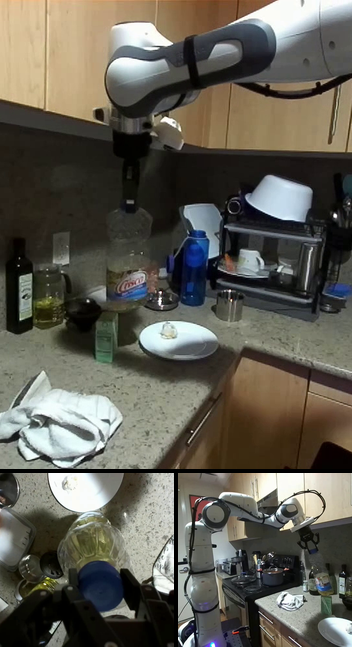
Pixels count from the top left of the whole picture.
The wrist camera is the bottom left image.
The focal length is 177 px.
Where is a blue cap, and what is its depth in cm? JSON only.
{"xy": [100, 591], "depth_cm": 15.4}
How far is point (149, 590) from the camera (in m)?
0.123
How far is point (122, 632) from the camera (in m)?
0.087
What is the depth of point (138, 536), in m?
0.517
